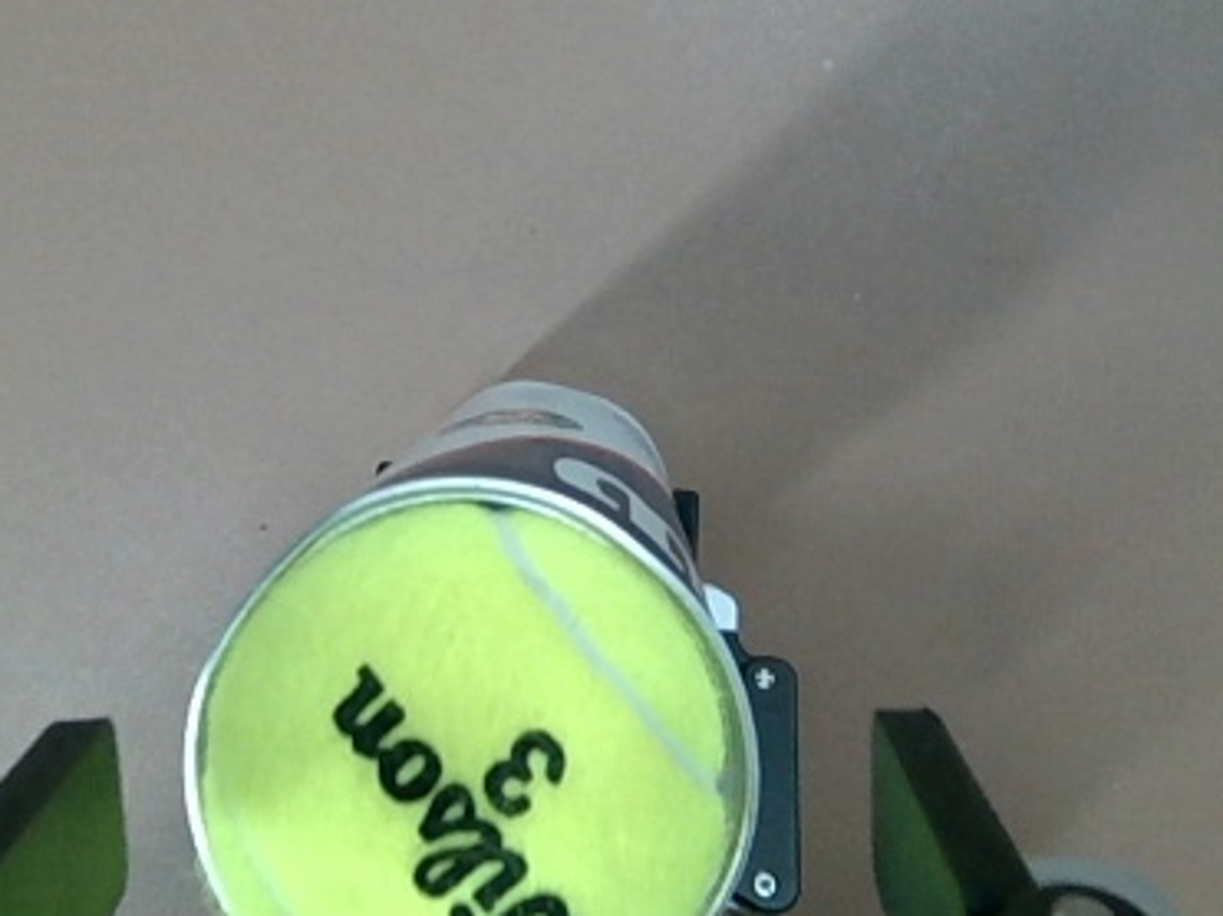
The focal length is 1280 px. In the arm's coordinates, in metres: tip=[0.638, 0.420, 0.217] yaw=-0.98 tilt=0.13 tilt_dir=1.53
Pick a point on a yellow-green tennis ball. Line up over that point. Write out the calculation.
Yellow-green tennis ball: pixel (469, 785)
Going straight down, the gripper lands at: (500, 736)
Offset right in the picture ≈ -0.003 m
Offset up in the picture ≈ -0.005 m
Picture right, in the arm's axes = (cos(yaw), sin(yaw)) = (cos(-0.98), sin(-0.98)) = (0.557, -0.830)
Picture up, in the arm's axes = (-sin(yaw), cos(yaw)) = (0.830, 0.557)
Move = offset right × picture right + offset up × picture up = -0.003 × (0.557, -0.830) + (-0.005) × (0.830, 0.557) = (-0.006, 0.000) m
New position = tip + move = (0.638, 0.420) + (-0.006, 0.000) = (0.632, 0.420) m
Length of the move = √((-0.006)² + 0.000²) = 0.006 m
Already lined up (within 0.02 m)? 0.006 < 0.02, so yes
